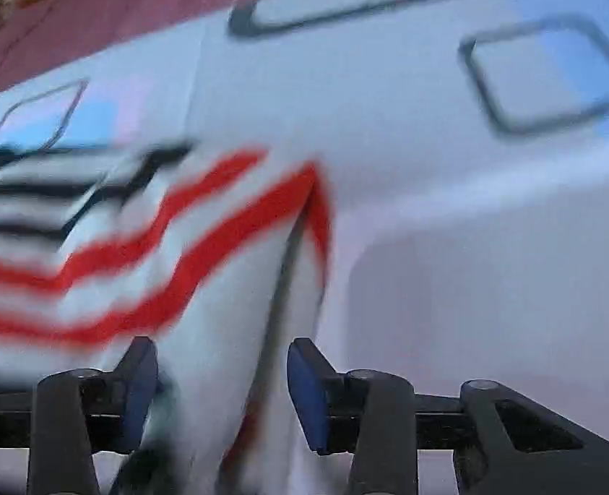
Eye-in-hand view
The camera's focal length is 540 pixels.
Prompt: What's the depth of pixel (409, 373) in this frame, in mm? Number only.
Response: 216

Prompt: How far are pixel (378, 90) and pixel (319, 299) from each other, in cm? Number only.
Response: 17

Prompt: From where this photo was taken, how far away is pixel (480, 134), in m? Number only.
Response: 0.30

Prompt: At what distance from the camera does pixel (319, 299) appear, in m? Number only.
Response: 0.25

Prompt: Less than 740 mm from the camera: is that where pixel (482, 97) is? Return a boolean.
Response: true

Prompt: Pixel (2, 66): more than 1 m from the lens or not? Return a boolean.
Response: true

